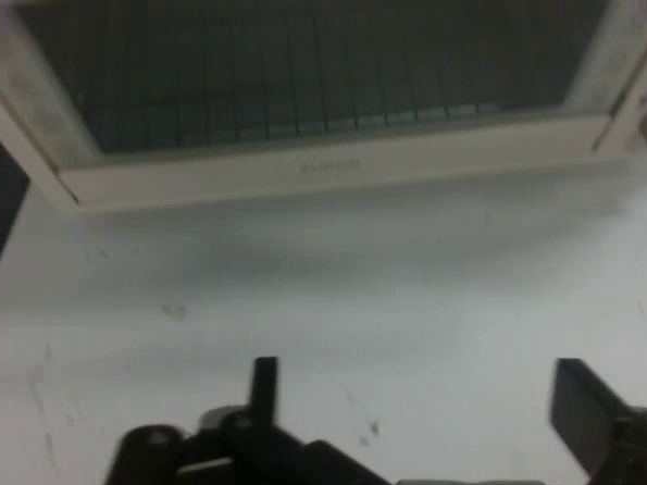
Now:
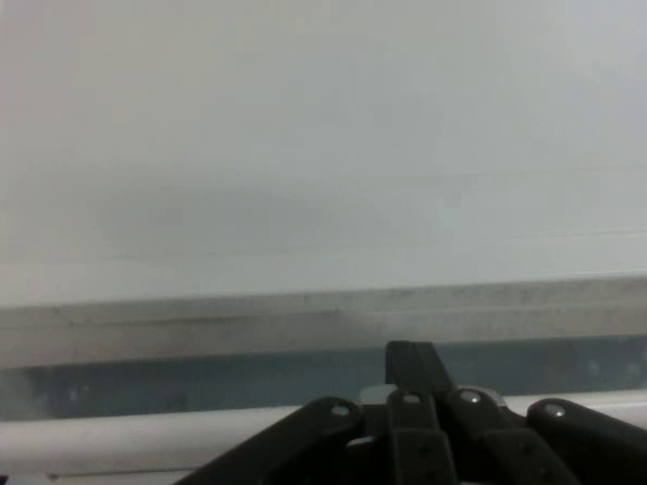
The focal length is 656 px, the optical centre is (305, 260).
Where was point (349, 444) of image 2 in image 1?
moved
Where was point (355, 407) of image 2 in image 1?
on the gripper
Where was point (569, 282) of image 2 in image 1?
out of view
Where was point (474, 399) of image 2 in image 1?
on the gripper
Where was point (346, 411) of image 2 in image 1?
on the gripper
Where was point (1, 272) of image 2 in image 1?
out of view
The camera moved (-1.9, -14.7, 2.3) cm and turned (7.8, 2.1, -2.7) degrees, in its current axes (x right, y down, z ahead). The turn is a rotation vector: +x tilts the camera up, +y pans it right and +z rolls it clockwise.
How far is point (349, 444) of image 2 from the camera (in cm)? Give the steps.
In image 1: it moved, so can't triangulate
Depth ≈ 12.9 cm
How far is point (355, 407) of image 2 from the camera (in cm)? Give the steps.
In image 1: it moves with the camera, so can't triangulate
Depth ≈ 13.5 cm
